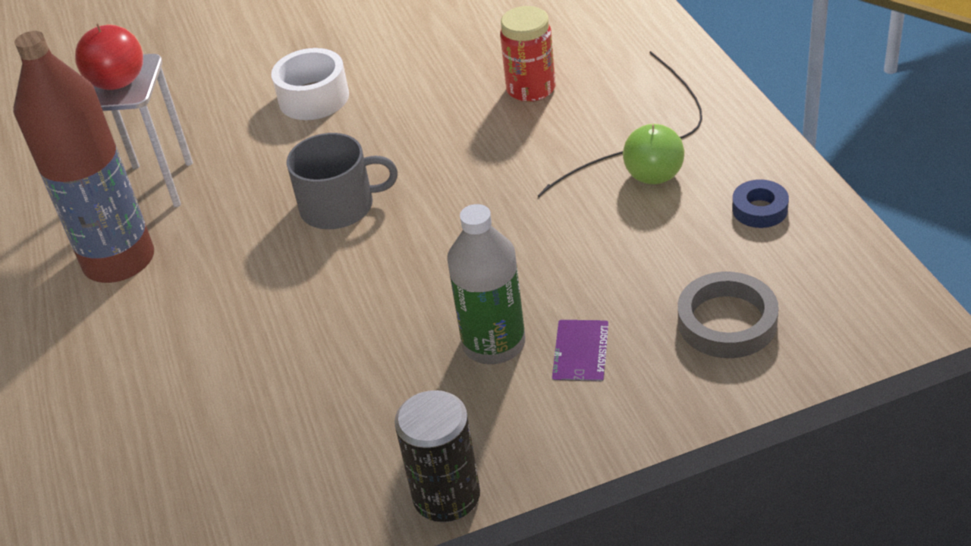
> Estimate the camera's range to the card at <580, 350>.
(A) 23.2 feet
(B) 7.8 feet
(C) 4.6 feet
(D) 13.5 feet
C
> Looking at this photo, what's the depth of the jar at <527, 54>?
(A) 5.4 feet
(B) 11.8 feet
A
> The surface at <548, 60> or the bottle at <485, 290>, farther from camera?
(A) the surface at <548, 60>
(B) the bottle at <485, 290>
A
> Which of the surface at <926, 403> or the surface at <620, 346> is the shorter distance from the camera?
(A) the surface at <620, 346>
(B) the surface at <926, 403>
B
> Looking at this photo, what's the depth of the surface at <130, 309>?
(A) 3.1 feet
(B) 7.8 feet
(C) 2.0 feet
(D) 5.0 feet
D
> Guess how far the surface at <379, 160> is from the lens.
(A) 1.1 feet
(B) 2.4 feet
(C) 5.1 feet
C
